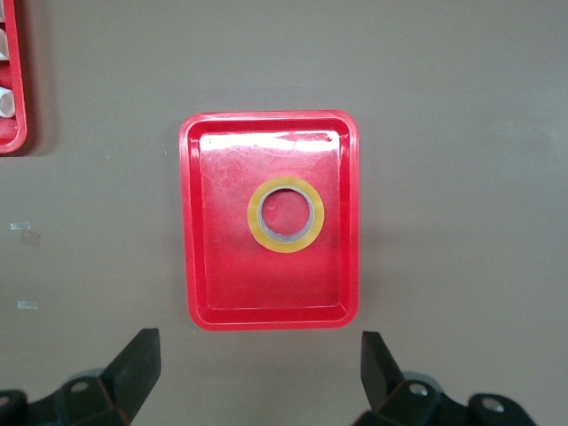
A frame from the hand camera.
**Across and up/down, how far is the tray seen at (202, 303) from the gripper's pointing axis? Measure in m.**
0.118 m left; 0.125 m down

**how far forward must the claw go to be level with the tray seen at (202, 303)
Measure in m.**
about 0.370 m

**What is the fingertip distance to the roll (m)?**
about 0.386 m

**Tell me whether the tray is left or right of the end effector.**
left

